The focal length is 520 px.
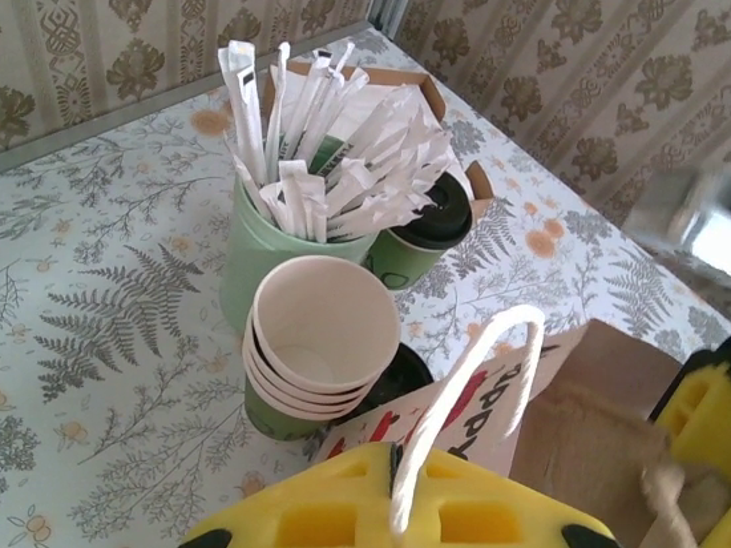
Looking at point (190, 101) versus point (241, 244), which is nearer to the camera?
point (241, 244)

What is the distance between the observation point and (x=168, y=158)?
531 mm

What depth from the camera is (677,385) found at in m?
0.19

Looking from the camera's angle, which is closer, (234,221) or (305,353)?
(234,221)

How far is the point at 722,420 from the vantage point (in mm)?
166

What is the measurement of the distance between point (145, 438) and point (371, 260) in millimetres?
235

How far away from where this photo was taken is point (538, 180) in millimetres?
704

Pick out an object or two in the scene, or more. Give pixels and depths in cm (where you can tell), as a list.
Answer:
- bag handle (441,406)
- table (76,306): 42.2 cm

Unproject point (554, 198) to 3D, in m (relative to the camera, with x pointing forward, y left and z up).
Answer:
(0.693, -0.257, 0.102)

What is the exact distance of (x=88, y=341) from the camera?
411 mm

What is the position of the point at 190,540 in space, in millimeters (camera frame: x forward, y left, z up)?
(62, 21, -32)

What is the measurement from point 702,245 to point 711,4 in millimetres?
606

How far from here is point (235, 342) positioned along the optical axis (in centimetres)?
44.7

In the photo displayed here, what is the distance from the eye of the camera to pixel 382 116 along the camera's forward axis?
34.0cm

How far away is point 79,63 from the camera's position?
1.627 feet

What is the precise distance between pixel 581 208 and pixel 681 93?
0.18 m

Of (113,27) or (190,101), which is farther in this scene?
(190,101)

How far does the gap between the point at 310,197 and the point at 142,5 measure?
36.5 centimetres
